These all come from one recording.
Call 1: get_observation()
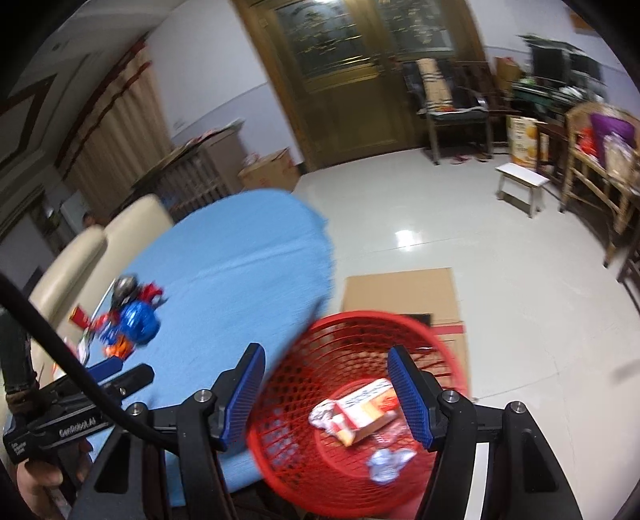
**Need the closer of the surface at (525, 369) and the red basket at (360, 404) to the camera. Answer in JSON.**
{"value": "red basket at (360, 404)"}

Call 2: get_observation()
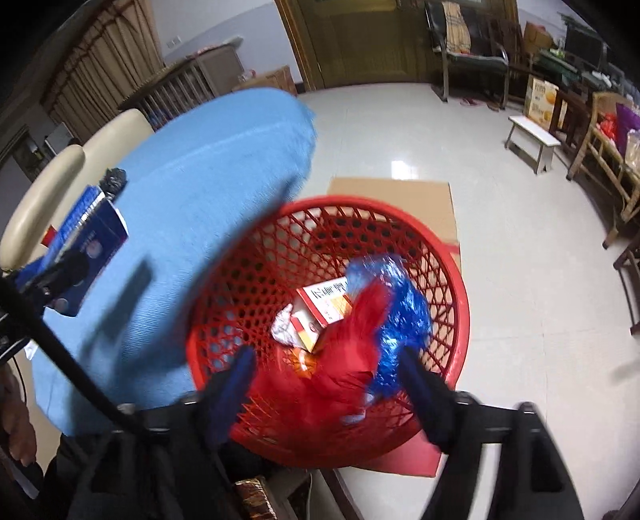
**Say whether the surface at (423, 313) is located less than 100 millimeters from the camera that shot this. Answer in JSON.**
{"value": false}

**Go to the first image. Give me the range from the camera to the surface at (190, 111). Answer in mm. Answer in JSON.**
{"value_mm": 1948}

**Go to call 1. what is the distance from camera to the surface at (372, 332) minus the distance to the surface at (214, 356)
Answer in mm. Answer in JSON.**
{"value_mm": 43}

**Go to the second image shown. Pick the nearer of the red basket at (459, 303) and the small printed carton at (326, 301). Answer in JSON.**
{"value": "red basket"}

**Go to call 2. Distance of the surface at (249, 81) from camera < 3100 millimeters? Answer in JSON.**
{"value": true}

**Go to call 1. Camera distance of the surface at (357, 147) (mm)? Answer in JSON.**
{"value_mm": 2283}

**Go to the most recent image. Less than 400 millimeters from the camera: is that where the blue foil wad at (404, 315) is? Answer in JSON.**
{"value": true}

